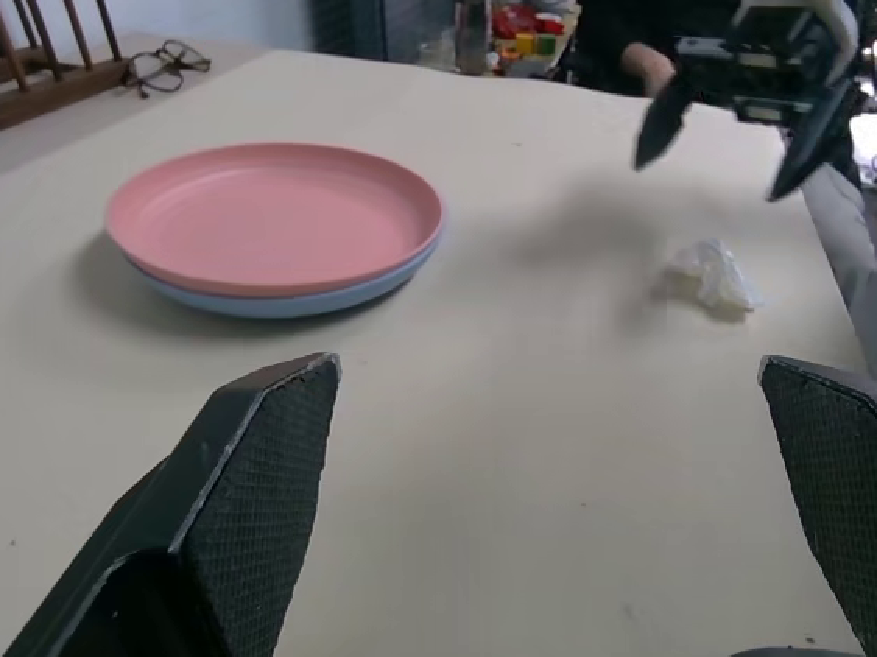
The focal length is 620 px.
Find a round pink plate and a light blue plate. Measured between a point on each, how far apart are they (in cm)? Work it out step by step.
Round pink plate: at (265, 218), depth ~ 39.1 cm
Light blue plate: at (327, 302), depth ~ 30.5 cm
Offset in the image plane ~ 8.5 cm
Depth offset = 39.1 - 30.5 = 8.6 cm
Total distance = sqrt(offset in the image plane**2 + depth offset**2) = sqrt(8.5**2 + 8.6**2) = 12.1 cm
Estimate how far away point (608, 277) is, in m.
0.376
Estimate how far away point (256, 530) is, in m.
0.070
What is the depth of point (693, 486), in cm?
25.0
